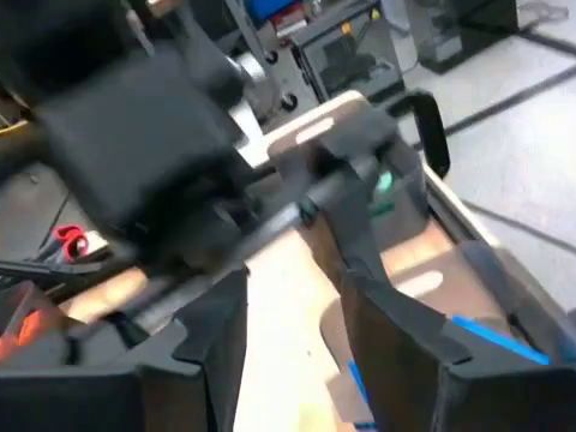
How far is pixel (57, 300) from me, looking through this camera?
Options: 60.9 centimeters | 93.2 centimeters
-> 60.9 centimeters
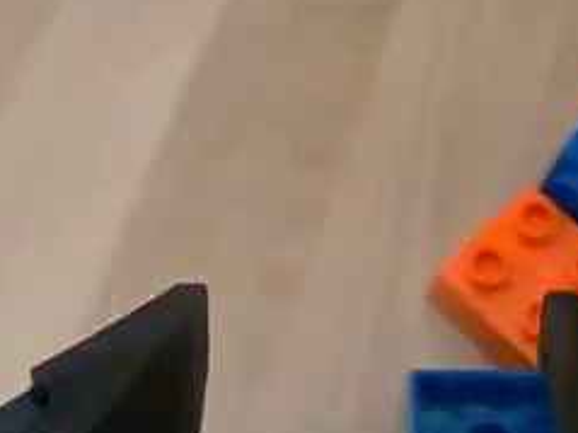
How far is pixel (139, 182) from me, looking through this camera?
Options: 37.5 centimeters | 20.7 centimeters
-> 20.7 centimeters
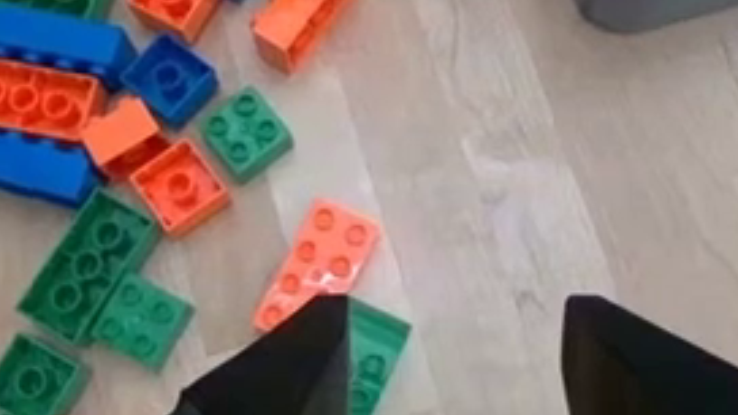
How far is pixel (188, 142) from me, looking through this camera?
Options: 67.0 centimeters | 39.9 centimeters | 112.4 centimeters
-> 39.9 centimeters
